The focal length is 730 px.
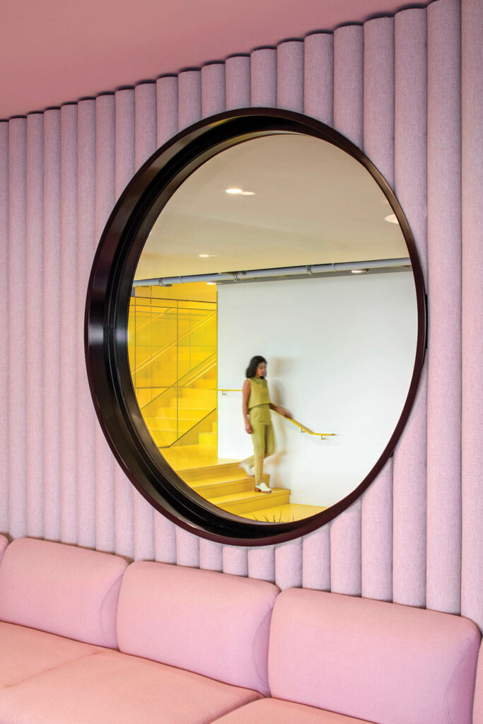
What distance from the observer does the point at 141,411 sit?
3.33 meters

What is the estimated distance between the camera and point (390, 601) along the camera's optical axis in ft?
7.55

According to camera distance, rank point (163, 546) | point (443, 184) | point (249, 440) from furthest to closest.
point (249, 440) → point (163, 546) → point (443, 184)

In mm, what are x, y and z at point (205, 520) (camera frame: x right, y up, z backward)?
(-145, -640, -2939)

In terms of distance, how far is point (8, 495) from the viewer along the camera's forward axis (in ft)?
11.5

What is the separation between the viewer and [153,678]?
2.39 meters

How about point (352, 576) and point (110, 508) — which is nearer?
point (352, 576)

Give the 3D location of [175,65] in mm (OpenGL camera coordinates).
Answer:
(-252, 1135, -2789)

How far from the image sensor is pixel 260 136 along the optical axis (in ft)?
9.53

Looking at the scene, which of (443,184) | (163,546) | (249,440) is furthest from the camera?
(249,440)

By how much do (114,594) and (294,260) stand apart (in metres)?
1.64

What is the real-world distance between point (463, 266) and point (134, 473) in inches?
62.3

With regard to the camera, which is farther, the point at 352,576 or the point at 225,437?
the point at 225,437

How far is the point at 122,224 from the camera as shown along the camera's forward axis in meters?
3.12

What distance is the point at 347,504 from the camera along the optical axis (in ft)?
7.89

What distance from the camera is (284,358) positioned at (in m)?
3.64

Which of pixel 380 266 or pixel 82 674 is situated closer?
pixel 82 674

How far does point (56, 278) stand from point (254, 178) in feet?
3.26

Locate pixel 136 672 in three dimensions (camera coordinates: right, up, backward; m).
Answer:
(-0.35, -1.04, -2.45)

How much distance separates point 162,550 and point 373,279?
4.90ft

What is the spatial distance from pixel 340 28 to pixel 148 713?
7.30 feet

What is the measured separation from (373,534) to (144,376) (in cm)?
155

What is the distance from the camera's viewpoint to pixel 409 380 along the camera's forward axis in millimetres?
3521
